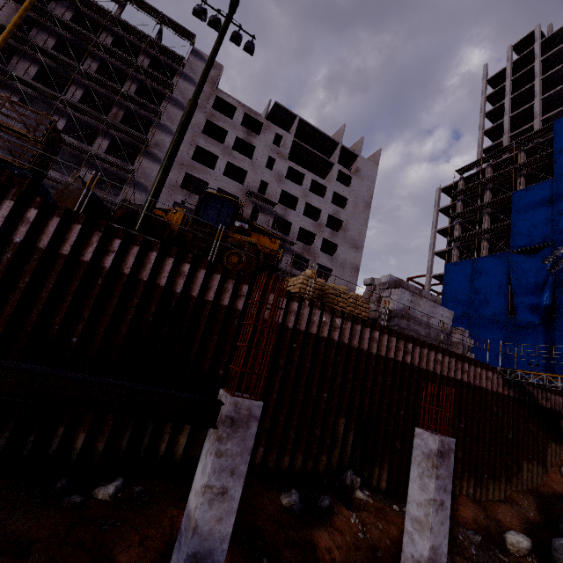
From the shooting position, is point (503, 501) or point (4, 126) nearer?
point (4, 126)

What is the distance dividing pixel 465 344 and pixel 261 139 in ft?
115

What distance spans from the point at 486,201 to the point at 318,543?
46681 mm

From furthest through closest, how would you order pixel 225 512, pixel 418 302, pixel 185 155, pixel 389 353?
1. pixel 185 155
2. pixel 418 302
3. pixel 389 353
4. pixel 225 512

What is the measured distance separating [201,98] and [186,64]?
443 centimetres

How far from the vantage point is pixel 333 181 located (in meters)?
43.2

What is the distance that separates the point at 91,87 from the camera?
93.5 feet

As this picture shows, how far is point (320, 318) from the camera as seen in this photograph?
35.4 feet

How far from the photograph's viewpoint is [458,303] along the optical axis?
3631 centimetres

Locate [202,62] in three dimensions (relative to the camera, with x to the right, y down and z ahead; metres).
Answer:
(-10.16, -28.20, 36.31)

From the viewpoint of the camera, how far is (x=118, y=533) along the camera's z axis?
544 cm

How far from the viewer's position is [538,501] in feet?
45.2

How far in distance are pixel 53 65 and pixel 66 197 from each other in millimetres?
29842

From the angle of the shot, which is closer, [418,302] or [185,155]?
[418,302]

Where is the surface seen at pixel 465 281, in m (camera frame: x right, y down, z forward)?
(23.88, -0.06, 36.47)

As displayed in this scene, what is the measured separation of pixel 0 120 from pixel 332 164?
42.0m

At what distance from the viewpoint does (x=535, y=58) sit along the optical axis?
44844 mm

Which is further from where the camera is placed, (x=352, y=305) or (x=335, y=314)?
(x=352, y=305)

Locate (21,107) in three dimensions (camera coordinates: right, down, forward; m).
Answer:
(-7.60, -5.08, 8.23)

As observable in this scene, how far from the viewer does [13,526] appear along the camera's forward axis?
5.16m

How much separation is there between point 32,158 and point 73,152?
86.5ft

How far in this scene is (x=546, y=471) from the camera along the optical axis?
52.1ft

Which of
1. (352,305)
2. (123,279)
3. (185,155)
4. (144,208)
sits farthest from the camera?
(185,155)
